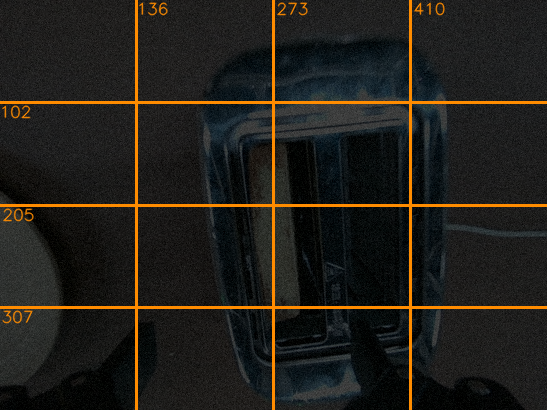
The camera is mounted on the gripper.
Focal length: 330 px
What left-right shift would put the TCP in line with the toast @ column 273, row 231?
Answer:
right by 1.0 cm
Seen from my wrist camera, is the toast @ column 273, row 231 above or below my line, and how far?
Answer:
up by 3.9 cm
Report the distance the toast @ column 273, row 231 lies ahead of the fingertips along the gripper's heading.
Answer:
~4.7 cm
